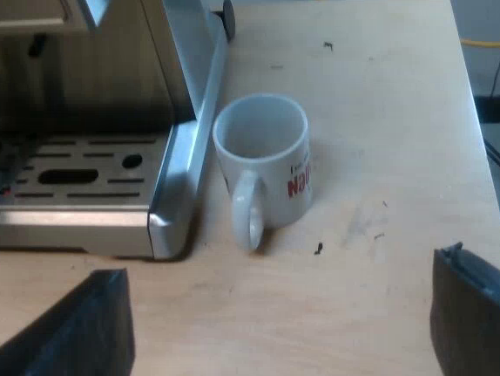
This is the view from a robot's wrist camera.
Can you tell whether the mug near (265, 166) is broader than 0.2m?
no
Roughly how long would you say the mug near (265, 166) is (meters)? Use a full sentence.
At its longest, the mug near (265, 166) measures roughly 0.126m.
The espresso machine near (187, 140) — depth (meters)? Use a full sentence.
The range from the camera to the espresso machine near (187, 140) is 0.513m.
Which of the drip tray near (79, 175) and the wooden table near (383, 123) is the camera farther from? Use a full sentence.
In terms of distance to the camera, between the drip tray near (79, 175) and the wooden table near (383, 123) the larger belongs to the wooden table.
